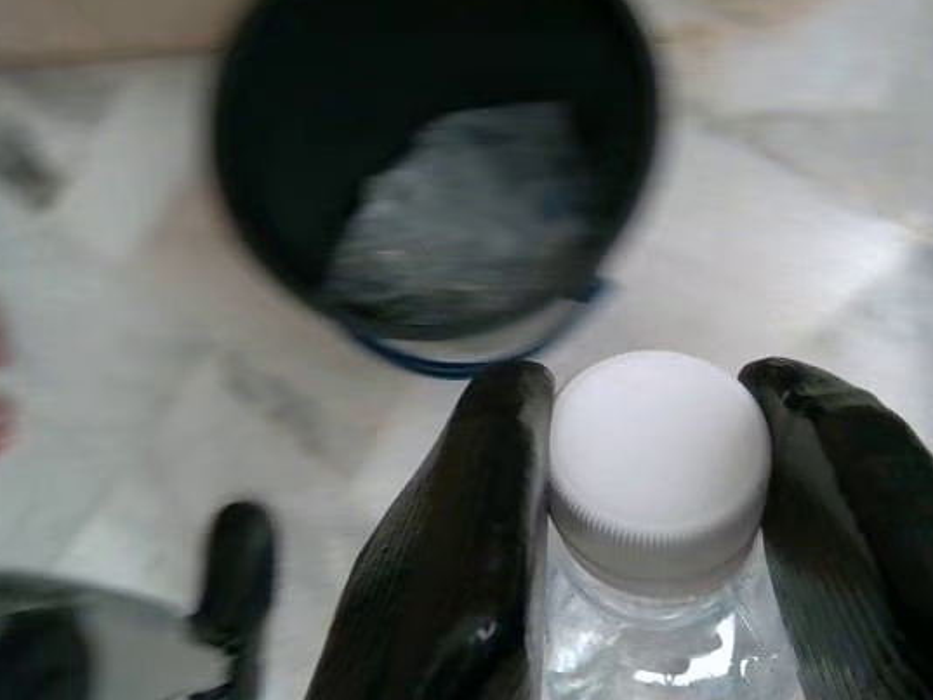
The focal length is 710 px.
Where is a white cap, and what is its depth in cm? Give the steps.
Location: (661, 443)
Endpoints: (661, 351), (661, 594)
Apparent span = 594 - 351 = 243 px
Real span ≈ 3.1 cm
Depth = focal length * real span / apparent span = 710 * 3.1 / 243 = 9.1 cm
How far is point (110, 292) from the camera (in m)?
0.758
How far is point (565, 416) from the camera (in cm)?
9.1
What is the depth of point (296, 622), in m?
0.658
